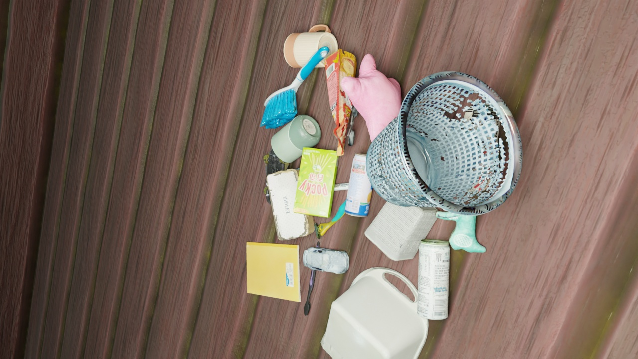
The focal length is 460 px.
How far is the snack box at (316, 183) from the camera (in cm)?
106.3
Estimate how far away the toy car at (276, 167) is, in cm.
119.4
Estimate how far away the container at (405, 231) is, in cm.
91.0
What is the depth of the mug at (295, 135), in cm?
112.6
